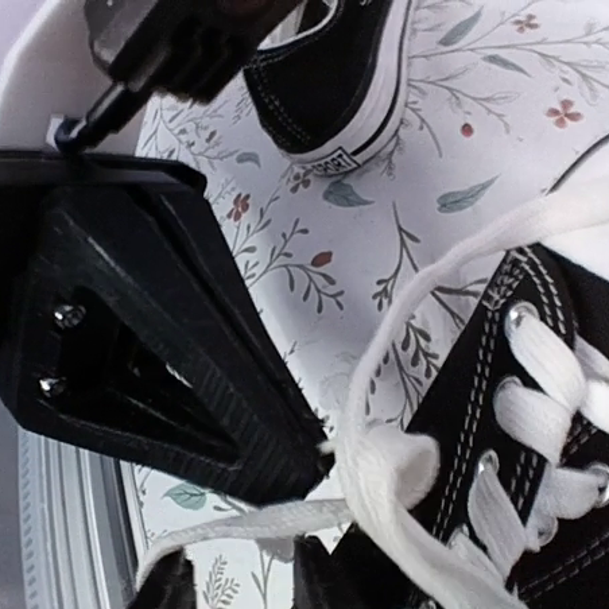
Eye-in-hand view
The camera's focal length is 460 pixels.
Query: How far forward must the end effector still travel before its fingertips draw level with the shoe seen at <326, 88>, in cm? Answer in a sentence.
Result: For the fingertips to be even with the shoe seen at <326, 88>, the arm must advance 13.5 centimetres.
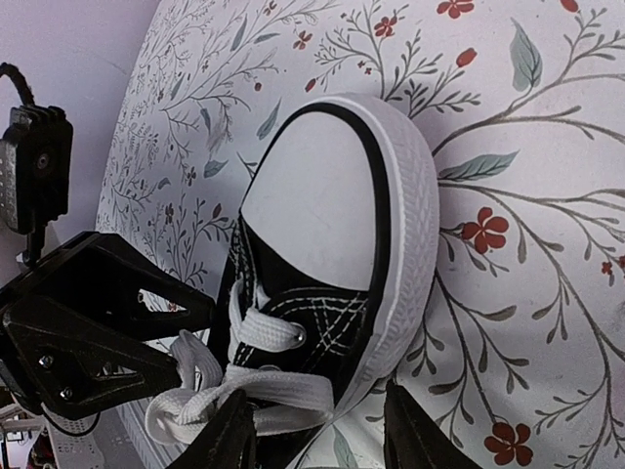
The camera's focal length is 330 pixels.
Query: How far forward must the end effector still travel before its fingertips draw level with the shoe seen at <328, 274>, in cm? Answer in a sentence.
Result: For the fingertips to be even with the shoe seen at <328, 274>, the arm must advance 1.8 centimetres.
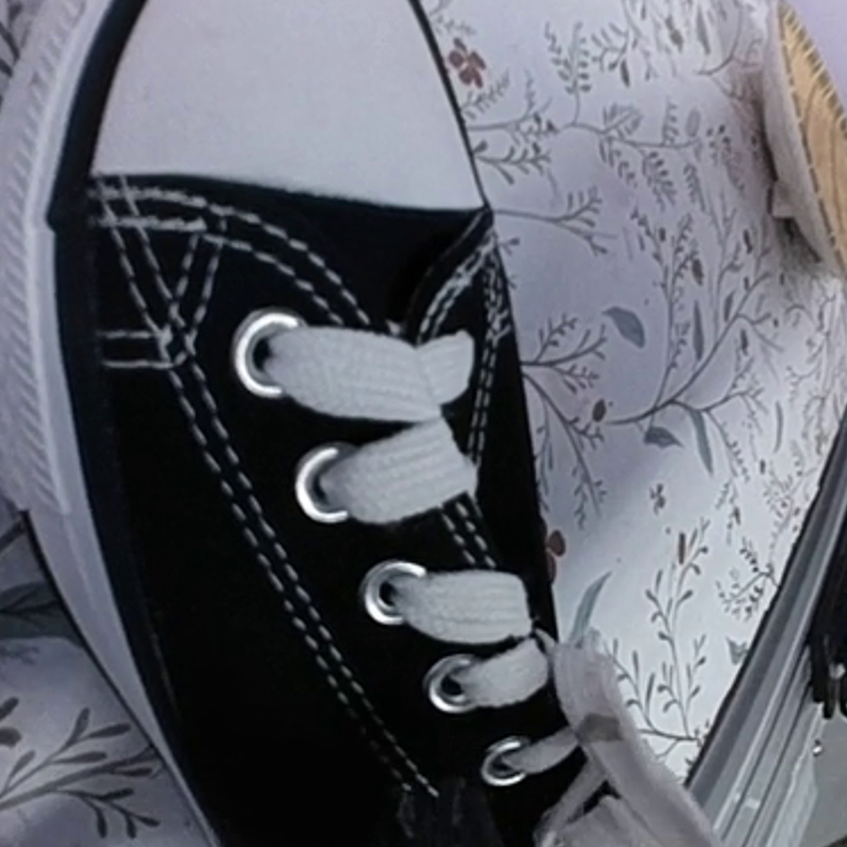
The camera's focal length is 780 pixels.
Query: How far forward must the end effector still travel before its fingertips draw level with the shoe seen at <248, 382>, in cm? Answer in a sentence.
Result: For the fingertips to be even with the shoe seen at <248, 382>, the arm must advance 1.2 centimetres.
